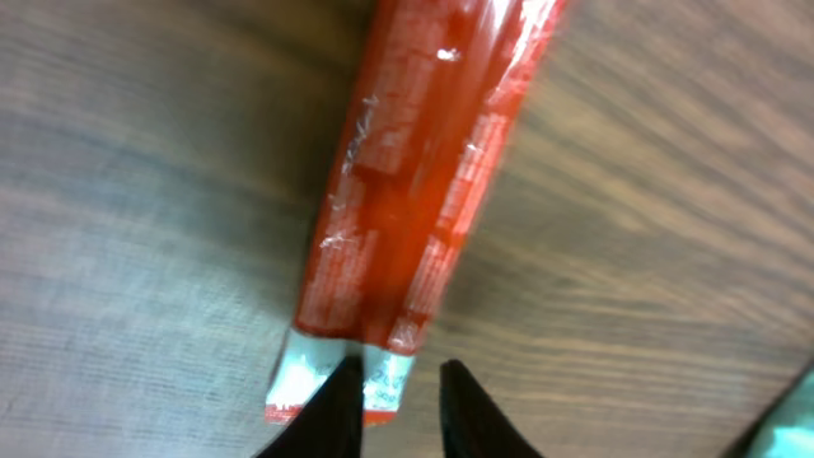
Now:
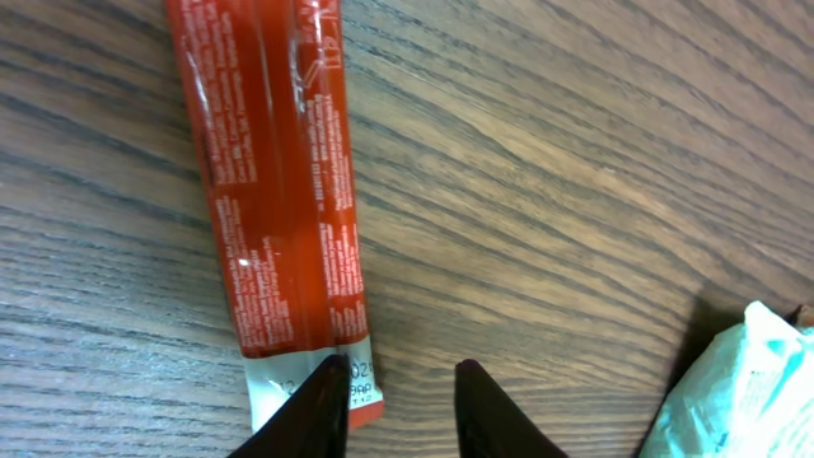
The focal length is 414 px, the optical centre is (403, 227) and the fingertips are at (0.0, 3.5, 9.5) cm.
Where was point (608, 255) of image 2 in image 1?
[803, 162]
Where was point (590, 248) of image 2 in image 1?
[785, 151]
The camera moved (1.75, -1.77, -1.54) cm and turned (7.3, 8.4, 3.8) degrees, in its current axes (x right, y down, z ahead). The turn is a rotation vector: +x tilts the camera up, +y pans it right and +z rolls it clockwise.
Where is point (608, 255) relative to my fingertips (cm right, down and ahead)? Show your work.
In image 1: (803, 162)
Lens distortion: small
With the camera's turn undone = (803, 162) rotated by (-7.3, -8.4, -3.8) degrees = (692, 199)
Parallax in x = 692 - 608 = 84 px
Pixels from centre = 692 - 403 = 289 px
Depth = (focal length · move right - pixels from centre · move ahead) / parallax = (414 · 1.75 - 289 · (-1.54)) / 84 = (724.5 - (-445.06)) / 84 = 1169.56 / 84 = 13.9 cm
Right of the camera = (x - centre x) · depth / focal length = (608 - 403) · 13.9 / 414 = 6.9 cm
Down from the camera = (y - centre y) · depth / focal length = (255 - 227) · 13.9 / 414 = 0.9 cm
Offset = (right, down, depth) - fingertips = (6.9, 0.9, 13.9) - (0.0, 3.5, 9.5) = (6.9, -2.6, 4.4) cm
Between the fingers? no
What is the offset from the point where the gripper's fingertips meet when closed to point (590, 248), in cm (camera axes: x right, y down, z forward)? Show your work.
In image 1: (785, 151)
Lens distortion: small
With the camera's turn undone = (785, 151) rotated by (-7.3, -8.4, -3.8) degrees = (677, 190)
Parallax in x = 677 - 590 = 87 px
Pixels from centre = 677 - 403 = 274 px
Depth = (focal length · move right - pixels from centre · move ahead) / parallax = (414 · 1.75 - 274 · (-1.54)) / 87 = (724.5 - (-421.96)) / 87 = 1146.46 / 87 = 13.2 cm
Right of the camera = (x - centre x) · depth / focal length = (590 - 403) · 13.2 / 414 = 6.0 cm
Down from the camera = (y - centre y) · depth / focal length = (248 - 227) · 13.2 / 414 = 0.7 cm
Offset = (right, down, depth) - fingertips = (6.0, 0.7, 13.2) - (0.0, 3.5, 9.5) = (6.0, -2.8, 3.7) cm
Between the fingers? no
